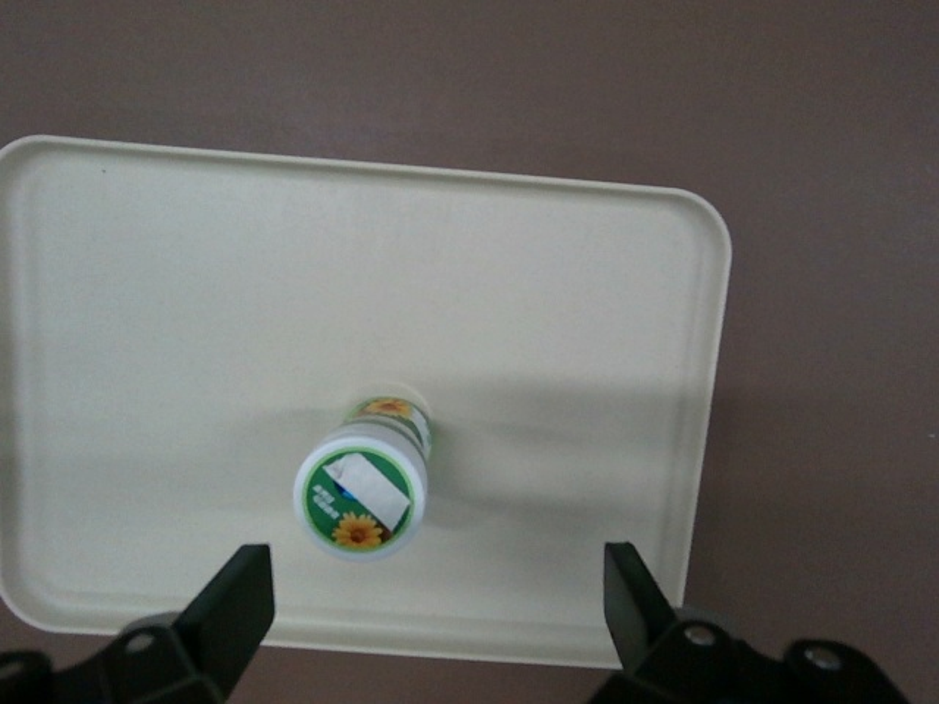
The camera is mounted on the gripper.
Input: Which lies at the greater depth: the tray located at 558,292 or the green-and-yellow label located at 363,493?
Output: The tray
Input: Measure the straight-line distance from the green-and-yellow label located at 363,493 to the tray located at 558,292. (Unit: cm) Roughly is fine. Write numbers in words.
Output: Fifteen centimetres
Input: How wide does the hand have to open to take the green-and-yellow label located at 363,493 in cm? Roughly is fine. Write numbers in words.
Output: Four centimetres
